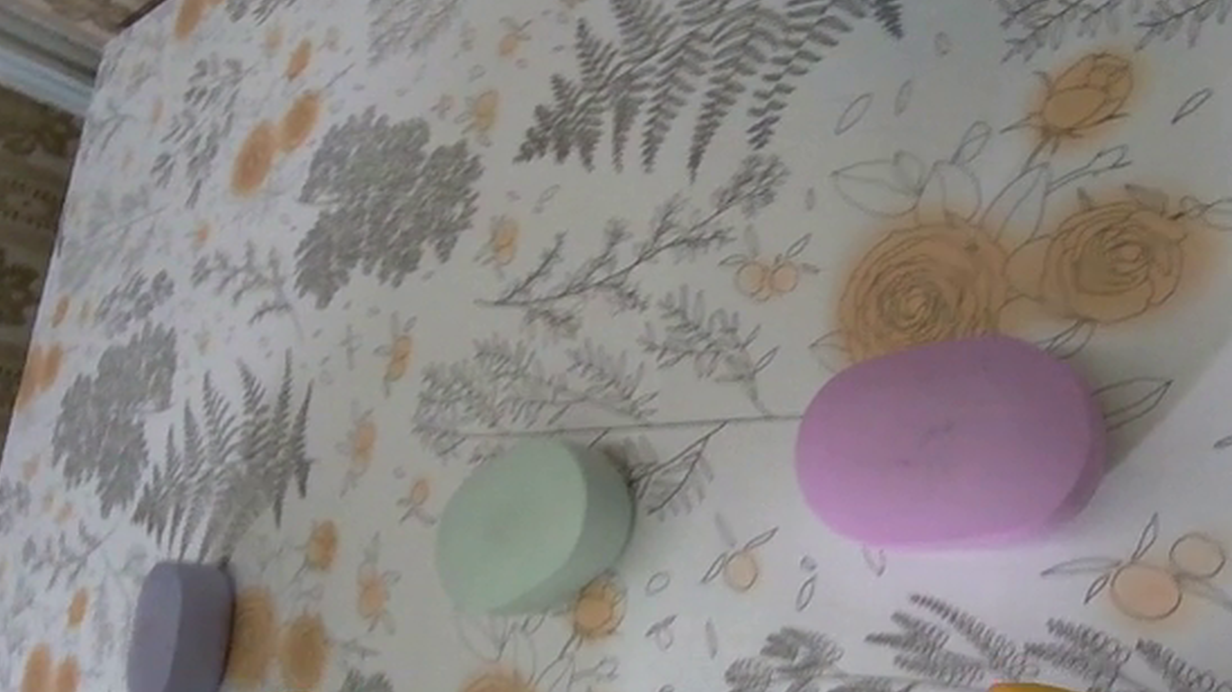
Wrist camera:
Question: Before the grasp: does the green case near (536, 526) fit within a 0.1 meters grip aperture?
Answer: Yes

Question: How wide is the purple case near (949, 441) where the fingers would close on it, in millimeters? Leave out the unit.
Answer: 40

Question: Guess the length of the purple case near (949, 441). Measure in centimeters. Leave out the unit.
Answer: 6.0

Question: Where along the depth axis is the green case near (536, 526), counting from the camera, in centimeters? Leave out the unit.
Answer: 23.1

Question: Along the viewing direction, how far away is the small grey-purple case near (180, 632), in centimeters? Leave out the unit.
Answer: 33.9

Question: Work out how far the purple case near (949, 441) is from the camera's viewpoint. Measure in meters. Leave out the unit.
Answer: 0.167

